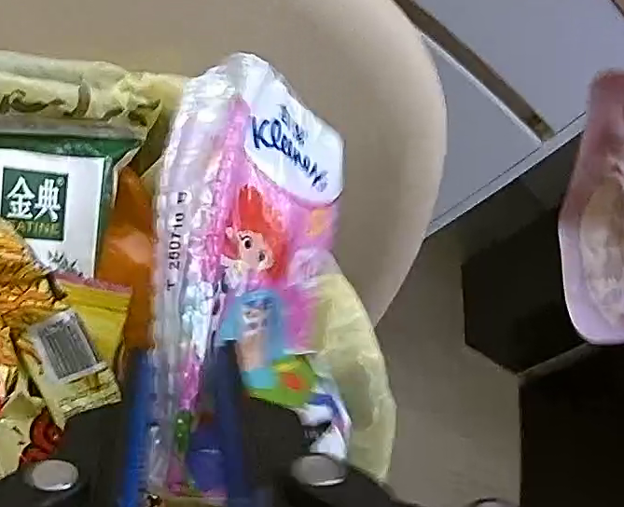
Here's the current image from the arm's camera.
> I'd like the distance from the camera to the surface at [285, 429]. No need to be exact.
97 mm
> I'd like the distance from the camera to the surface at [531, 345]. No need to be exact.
1785 mm
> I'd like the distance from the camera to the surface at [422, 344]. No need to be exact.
1588 mm
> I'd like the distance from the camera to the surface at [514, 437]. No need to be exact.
1710 mm
